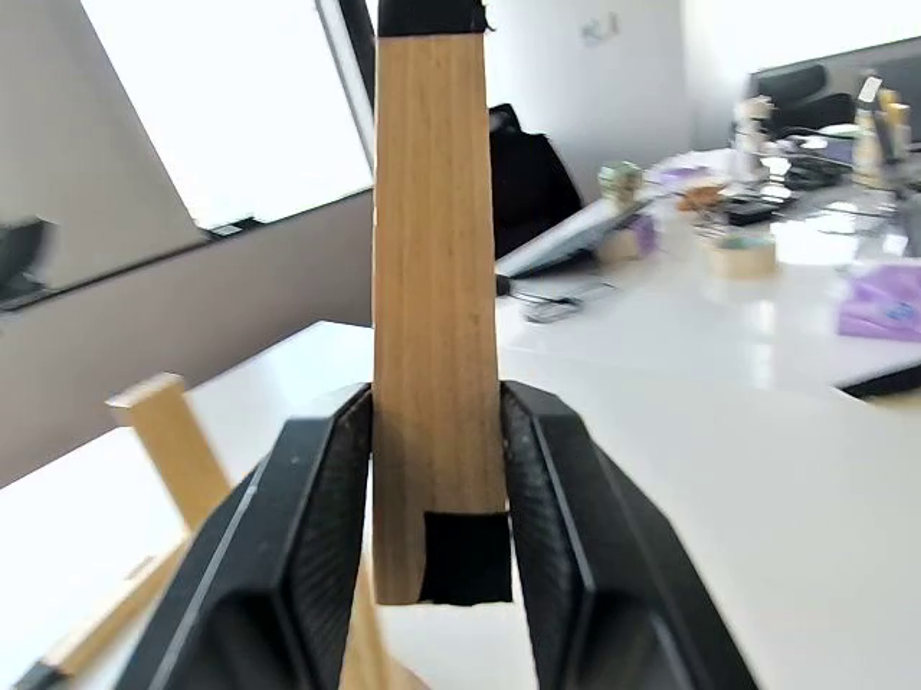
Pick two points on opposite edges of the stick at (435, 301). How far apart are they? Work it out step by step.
Physical span ≈ 2.7 cm
Opposite edges: (373, 303), (494, 301)
Apparent span = √((494 − 373)² + (303 − 301)²) = 121 px
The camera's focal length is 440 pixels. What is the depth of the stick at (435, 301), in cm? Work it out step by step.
Distance from the camera = focal length × physical span / apparent span = 440 × 2.7 / 121 = 9.8 cm
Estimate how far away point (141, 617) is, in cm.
40.1
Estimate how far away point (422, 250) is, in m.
0.101
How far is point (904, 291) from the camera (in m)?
0.440
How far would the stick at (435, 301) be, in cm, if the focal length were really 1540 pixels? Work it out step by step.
Distance from the camera = focal length × physical span / apparent span = 1540 × 2.7 / 121 = 34.4 cm
